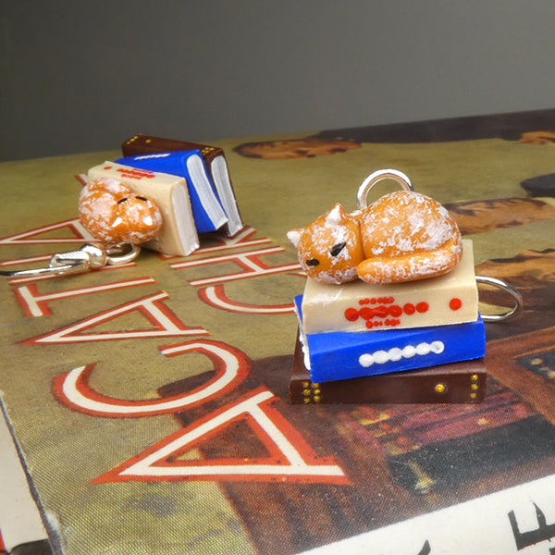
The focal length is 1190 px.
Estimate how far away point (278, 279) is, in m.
0.115
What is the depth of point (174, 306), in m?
0.109
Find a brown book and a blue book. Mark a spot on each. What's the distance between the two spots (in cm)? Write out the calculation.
Brown book: pixel (391, 386), depth ≈ 8.5 cm
Blue book: pixel (388, 349), depth ≈ 8.3 cm
Difference across the image ≈ 0.3 cm
Depth difference = 8.5 − 8.3 = 0.2 cm
Total distance = √(difference across the image² + depth difference²) = √(0.3² + 0.2²) = 0.4 cm
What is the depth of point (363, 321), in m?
0.084
